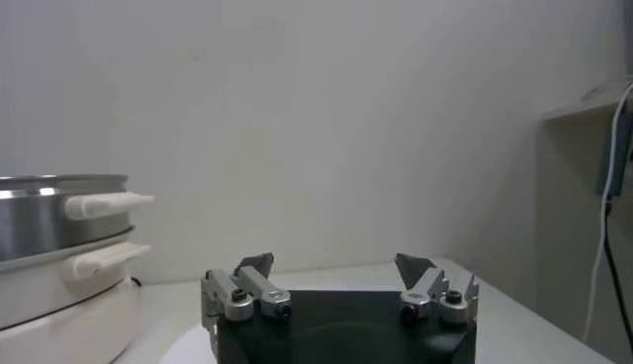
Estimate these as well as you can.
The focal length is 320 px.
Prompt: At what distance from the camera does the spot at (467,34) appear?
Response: 0.680 m

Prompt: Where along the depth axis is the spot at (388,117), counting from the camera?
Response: 0.685 m

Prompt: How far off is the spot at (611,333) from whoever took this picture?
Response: 0.656 m

